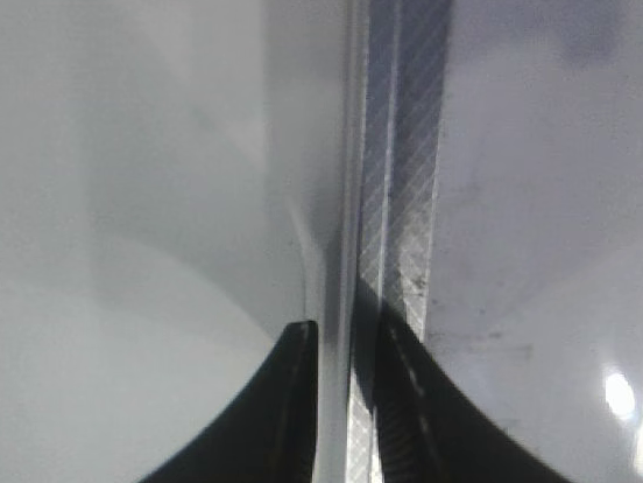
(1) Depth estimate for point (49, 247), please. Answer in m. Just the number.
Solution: 0.111
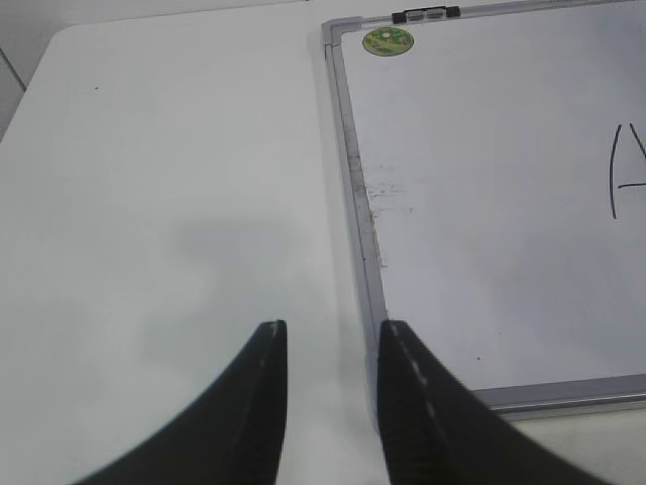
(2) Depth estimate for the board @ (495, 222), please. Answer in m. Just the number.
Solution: 0.383
